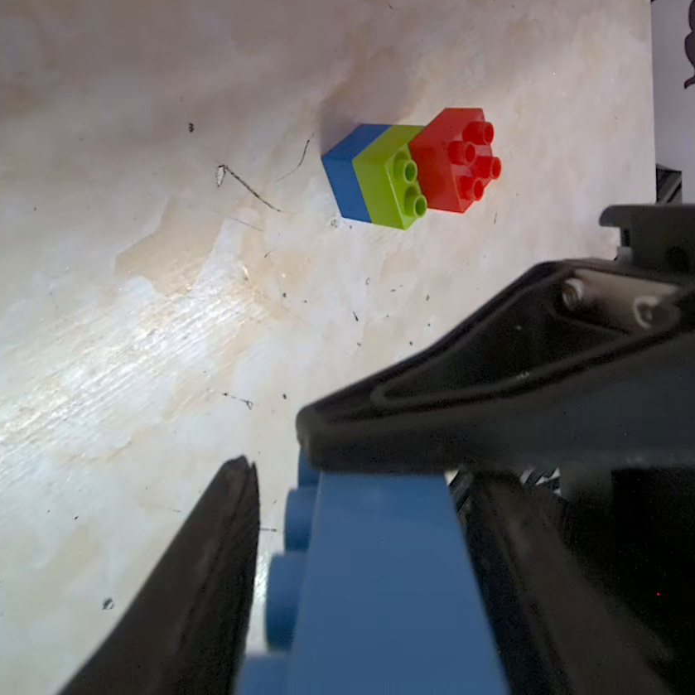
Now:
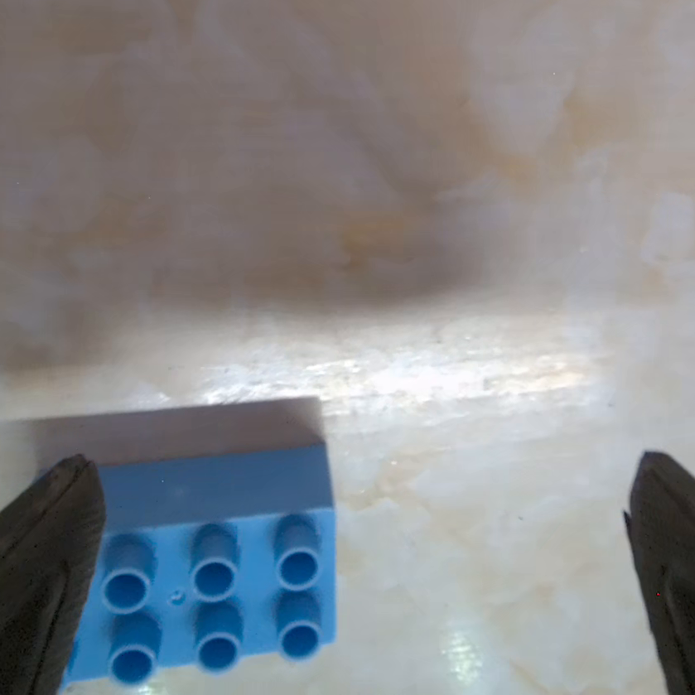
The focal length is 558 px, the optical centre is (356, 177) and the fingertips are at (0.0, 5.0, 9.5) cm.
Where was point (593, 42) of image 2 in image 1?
out of view
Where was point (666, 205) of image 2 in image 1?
[2, 28]
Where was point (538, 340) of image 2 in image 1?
out of view
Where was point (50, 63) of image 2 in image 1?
out of view
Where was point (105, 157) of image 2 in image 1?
out of view
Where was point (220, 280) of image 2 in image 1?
out of view
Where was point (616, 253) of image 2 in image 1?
out of view
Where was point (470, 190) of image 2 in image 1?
out of view
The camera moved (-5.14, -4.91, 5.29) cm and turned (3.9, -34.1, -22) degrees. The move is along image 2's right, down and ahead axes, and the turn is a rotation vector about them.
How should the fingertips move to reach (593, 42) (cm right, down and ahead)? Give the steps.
Same point in image 1: out of view, so can't triangulate
Depth: about 12.3 cm
Right of the camera: about 5.2 cm
Down from the camera: about -2.8 cm
Offset = (right, down, depth) - fingertips = (5.2, -2.8, 12.3) - (0.0, 5.0, 9.5) = (5.2, -7.8, 2.8) cm
Would the fingertips close on that exact spot? no
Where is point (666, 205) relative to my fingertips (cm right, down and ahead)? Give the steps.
Same point in image 1: (2, 28)
Lens distortion: small
Corrected for the turn = (2, 28) rotated by (-3.9, 34.1, 22) degrees = (428, 40)
Disparity in x = 428 - 666 = -238 px
Pixels from centre = 428 - 356 = 72 px
Depth = (focal length * move right - pixels from centre * move ahead) / disparity = (558 * (-5.14) - 72 * 5.29) / (-238) = (-2868.12 - 380.88) / (-238) = -3249 / (-238) = 13.7 cm
Right of the camera = (x - centre x) * depth / focal length = (666 - 356) * 13.7 / 558 = 7.6 cm
Down from the camera = (y - centre y) * depth / focal length = (205 - 177) * 13.7 / 558 = 0.7 cm
Offset = (right, down, depth) - fingertips = (7.6, 0.7, 13.7) - (0.0, 5.0, 9.5) = (7.6, -4.3, 4.2) cm
Would the fingertips close on that exact spot? no
